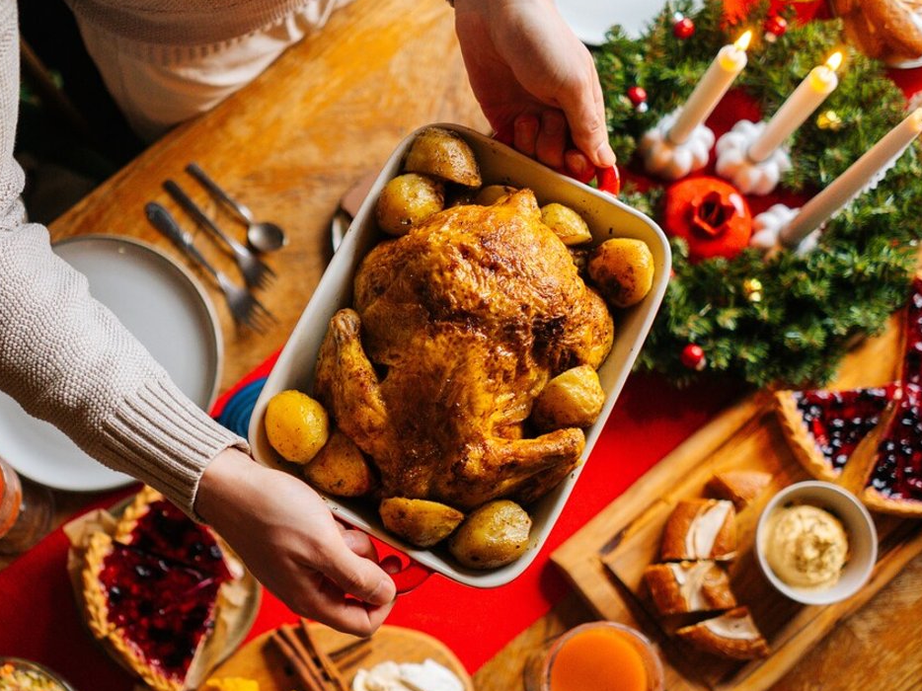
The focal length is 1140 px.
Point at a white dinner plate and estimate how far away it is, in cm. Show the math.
Position in the image: (146, 317)
Edge pixels: (12, 465), (183, 271)
Size in pixels = √((183 - 12)² + (465 - 271)²) = 259 px
Real size ≈ 25.5 cm
Distance = focal length × real size / size in pixels = 1140 × 25.5 / 259 = 112.2 cm
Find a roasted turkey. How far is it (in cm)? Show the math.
Position in the image: (463, 354)
Edge pixels: (412, 496), (522, 190)
Size in pixels = √((522 - 412)² + (496 - 190)²) = 325 px
Real size ≈ 23.6 cm
Distance = focal length × real size / size in pixels = 1140 × 23.6 / 325 = 82.8 cm
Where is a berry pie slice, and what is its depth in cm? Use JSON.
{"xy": [154, 589], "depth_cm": 108.8}
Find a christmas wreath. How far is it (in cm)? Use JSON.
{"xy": [757, 283], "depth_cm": 107.2}
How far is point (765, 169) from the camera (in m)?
1.123
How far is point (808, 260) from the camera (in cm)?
107.5
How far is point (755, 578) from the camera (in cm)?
108.5
